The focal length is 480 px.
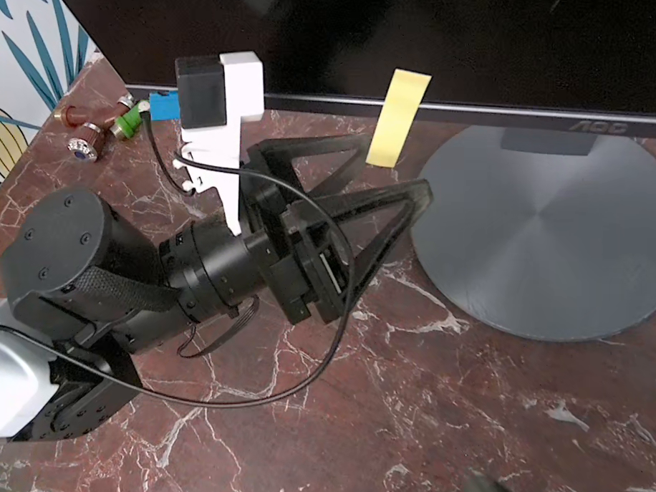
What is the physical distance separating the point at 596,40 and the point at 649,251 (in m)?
0.239

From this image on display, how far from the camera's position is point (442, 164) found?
0.479 m

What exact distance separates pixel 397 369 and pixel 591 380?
0.441 feet

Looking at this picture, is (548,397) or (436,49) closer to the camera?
(436,49)

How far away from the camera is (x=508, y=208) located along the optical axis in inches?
17.83

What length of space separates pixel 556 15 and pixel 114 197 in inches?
18.28

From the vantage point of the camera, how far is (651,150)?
0.474 m

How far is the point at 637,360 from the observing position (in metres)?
0.410

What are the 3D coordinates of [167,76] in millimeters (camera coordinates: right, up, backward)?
(-115, 113, -324)

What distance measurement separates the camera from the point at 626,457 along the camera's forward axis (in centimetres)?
38.6

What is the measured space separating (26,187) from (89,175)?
0.096 metres

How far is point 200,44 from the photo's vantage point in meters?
0.287

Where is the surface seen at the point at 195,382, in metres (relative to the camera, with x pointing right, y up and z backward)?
(-0.126, -0.118, -0.436)

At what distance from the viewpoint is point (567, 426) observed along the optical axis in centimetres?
39.7

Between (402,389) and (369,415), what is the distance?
33 millimetres

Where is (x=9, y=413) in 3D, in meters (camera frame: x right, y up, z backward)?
(-0.176, -0.087, -0.239)

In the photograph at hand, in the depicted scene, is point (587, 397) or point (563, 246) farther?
point (563, 246)

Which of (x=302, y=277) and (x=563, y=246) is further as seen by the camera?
(x=563, y=246)

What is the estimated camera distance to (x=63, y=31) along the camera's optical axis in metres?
0.648

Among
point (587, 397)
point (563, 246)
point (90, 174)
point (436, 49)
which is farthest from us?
point (90, 174)

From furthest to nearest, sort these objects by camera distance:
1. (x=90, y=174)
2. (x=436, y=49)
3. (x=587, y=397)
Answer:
(x=90, y=174) → (x=587, y=397) → (x=436, y=49)

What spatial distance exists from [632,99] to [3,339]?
0.336m

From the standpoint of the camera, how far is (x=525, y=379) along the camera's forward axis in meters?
0.412
